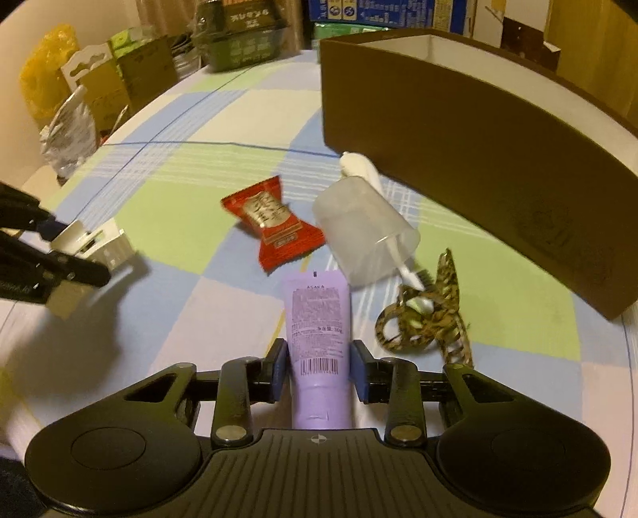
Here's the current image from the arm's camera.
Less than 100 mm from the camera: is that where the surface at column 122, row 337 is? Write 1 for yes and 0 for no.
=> 0
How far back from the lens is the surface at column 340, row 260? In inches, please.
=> About 7.6 in from the camera.
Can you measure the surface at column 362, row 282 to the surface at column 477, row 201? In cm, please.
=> I'd say 12.0 cm.
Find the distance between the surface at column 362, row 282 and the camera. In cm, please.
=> 19.2 cm from the camera.
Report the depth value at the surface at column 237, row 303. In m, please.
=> Depth: 0.192 m.
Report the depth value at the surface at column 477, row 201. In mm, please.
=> Maybe 211 mm.
